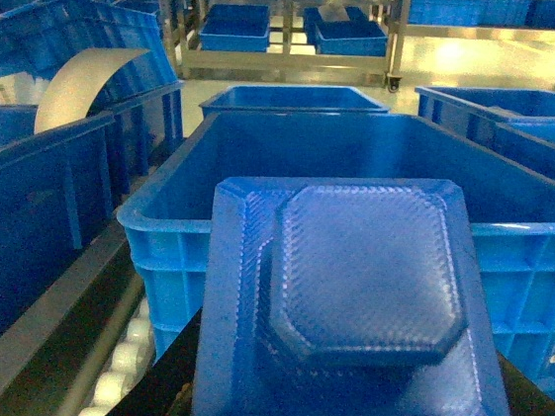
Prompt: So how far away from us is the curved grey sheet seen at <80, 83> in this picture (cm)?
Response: about 56.1 centimeters

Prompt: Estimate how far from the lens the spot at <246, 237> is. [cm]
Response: about 6.5 centimeters

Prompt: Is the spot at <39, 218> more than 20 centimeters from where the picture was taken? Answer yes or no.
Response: yes

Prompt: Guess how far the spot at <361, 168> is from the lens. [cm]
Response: about 65.7 centimeters

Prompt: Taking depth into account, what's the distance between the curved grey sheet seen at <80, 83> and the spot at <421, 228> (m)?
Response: about 0.604 meters

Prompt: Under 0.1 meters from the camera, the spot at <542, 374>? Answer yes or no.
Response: no

